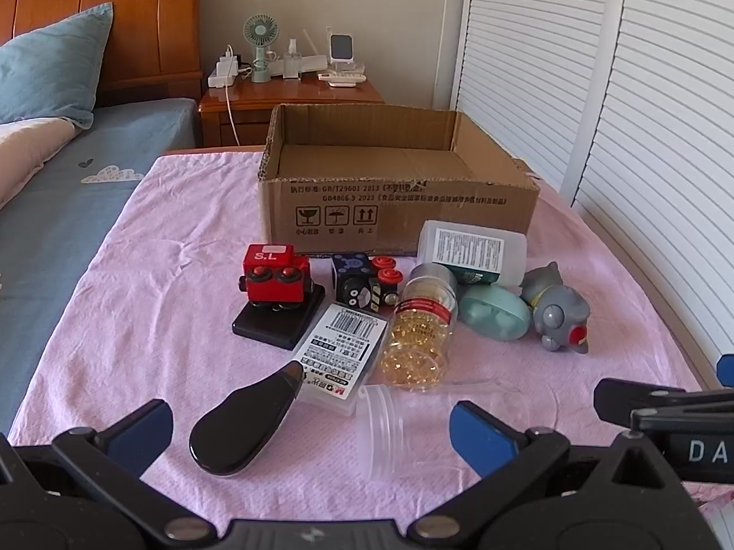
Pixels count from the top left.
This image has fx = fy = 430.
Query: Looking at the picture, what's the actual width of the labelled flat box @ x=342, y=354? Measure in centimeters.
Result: It's about 5.0 cm across.
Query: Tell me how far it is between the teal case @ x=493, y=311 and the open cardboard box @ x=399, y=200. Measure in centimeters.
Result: Roughly 12.0 cm.
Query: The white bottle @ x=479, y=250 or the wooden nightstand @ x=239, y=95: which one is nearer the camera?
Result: The white bottle.
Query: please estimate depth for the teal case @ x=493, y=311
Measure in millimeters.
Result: The teal case @ x=493, y=311 sits about 304 mm away.
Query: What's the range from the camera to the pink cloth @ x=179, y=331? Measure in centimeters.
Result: 31.4 cm, roughly.
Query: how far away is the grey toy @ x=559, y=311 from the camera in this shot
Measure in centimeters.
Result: It's about 27.3 cm away.
